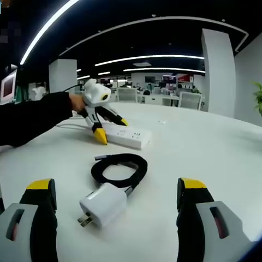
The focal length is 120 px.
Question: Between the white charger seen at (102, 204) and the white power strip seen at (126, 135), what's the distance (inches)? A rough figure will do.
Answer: 9 in

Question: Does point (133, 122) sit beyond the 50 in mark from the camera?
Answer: No

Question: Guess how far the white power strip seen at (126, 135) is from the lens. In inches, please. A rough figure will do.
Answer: 13 in

